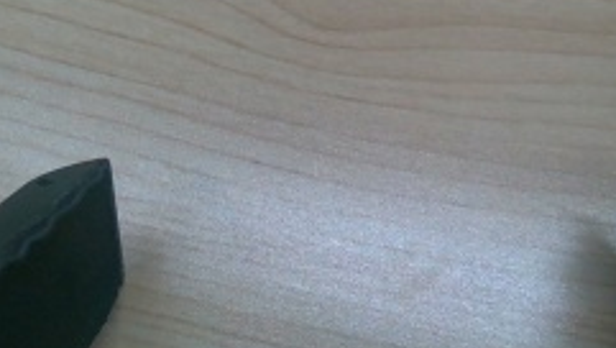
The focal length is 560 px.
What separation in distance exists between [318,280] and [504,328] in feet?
0.11

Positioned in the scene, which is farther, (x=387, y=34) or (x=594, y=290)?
(x=387, y=34)

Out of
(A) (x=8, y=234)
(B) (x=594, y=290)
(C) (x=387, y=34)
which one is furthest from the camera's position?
(C) (x=387, y=34)

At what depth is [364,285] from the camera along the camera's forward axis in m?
0.10

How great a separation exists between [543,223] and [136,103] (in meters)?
0.09

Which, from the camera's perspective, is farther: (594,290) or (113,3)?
(113,3)

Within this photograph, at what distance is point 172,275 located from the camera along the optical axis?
103 millimetres

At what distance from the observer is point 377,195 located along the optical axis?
10.8 cm

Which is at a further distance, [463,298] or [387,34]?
[387,34]

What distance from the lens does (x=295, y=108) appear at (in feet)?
0.38

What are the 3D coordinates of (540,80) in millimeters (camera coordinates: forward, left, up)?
(117, -50, 20)

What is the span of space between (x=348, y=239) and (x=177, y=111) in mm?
45

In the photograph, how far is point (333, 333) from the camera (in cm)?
9.8

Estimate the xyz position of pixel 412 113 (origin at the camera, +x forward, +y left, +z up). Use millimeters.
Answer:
(115, -22, 13)

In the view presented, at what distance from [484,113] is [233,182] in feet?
0.17

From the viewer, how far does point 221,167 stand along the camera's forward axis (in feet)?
0.37

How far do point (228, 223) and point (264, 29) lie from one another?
0.05 meters

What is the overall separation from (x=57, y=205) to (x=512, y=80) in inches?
3.59

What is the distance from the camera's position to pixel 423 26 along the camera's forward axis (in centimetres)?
12.3

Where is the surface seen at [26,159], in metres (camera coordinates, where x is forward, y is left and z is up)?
(0.114, 0.057, 0.003)

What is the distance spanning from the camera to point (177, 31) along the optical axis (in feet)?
0.41

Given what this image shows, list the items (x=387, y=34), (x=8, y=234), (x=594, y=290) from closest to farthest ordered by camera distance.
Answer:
1. (x=8, y=234)
2. (x=594, y=290)
3. (x=387, y=34)

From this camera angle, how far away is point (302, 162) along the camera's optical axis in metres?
0.11
